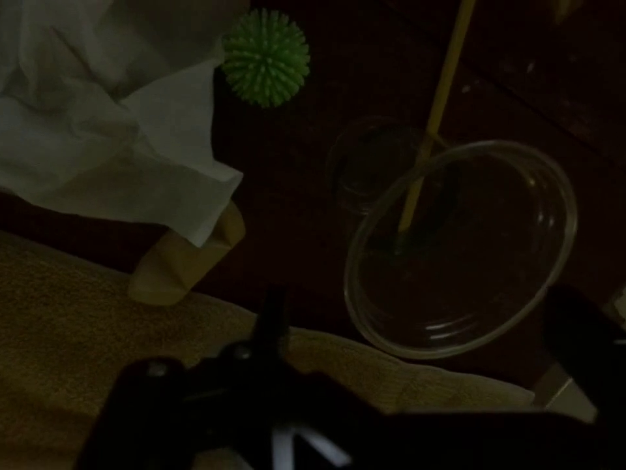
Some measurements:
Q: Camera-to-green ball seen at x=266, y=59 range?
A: 8 inches
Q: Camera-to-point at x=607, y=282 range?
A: 15 inches
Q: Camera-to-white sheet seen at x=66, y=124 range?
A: 8 inches
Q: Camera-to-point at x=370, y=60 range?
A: 9 inches
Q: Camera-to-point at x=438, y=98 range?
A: 10 inches
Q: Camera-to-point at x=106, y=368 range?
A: 11 inches
